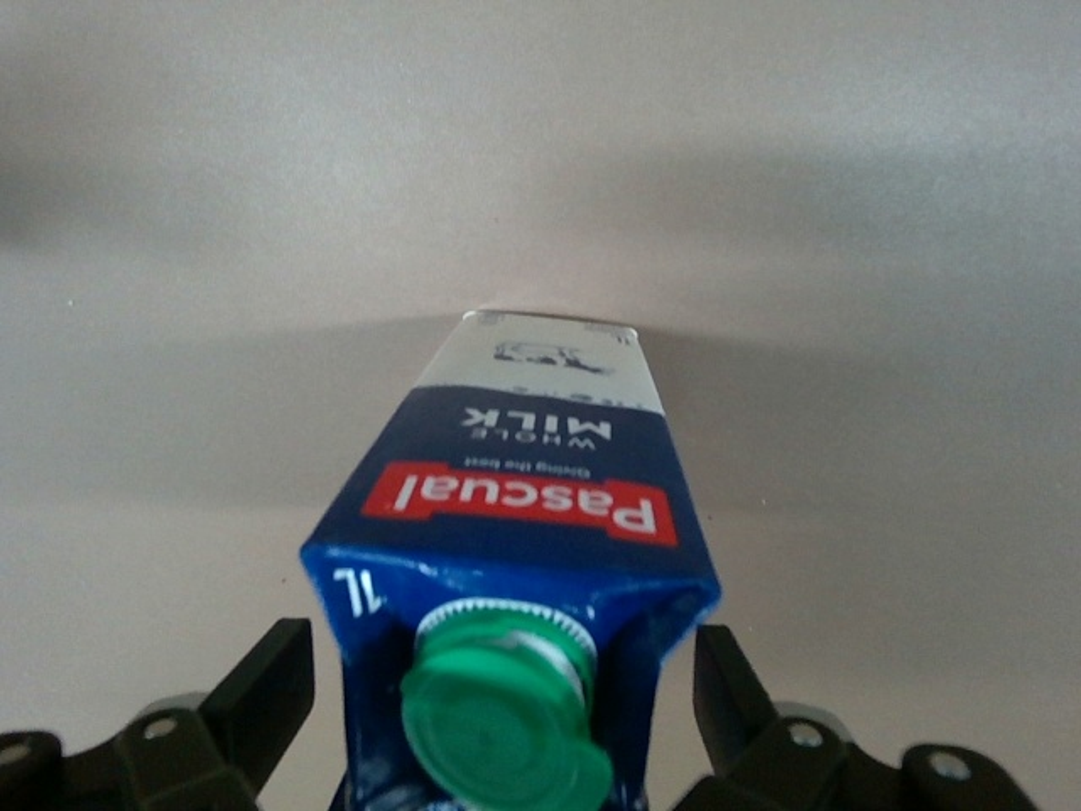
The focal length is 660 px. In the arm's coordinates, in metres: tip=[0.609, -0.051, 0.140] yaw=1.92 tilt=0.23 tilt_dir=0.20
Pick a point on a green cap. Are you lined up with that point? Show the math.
Green cap: at (497, 688)
Spot straight below the gripper: (533, 450)
Error right in the image ≈ 0.005 m, after correcting for the viewing angle (in raw pixels, the point is left of the landing spot)
Error up in the image ≈ 0.041 m, after correcting for the viewing angle (in raw pixels, the point is below the landing spot)
Image right, in the arm's axes = (cos(yaw), sin(yaw)) = (cos(1.92), sin(1.92)) = (-0.342, 0.940)
Image up, in the arm's axes = (-sin(yaw), cos(yaw)) = (-0.940, -0.342)
Move = error right * image right + error up * image up = 0.005 * (-0.342, 0.940) + 0.041 * (-0.940, -0.342) = (-0.040, -0.009) m
Target = tip + move = (0.609, -0.051) + (-0.040, -0.009) = (0.569, -0.060) m
Distance to move = sqrt((-0.040)^2 + (-0.009)^2) = 0.041 m
Lined up (within 0.02 m)? 0.041 >= 0.02, so no
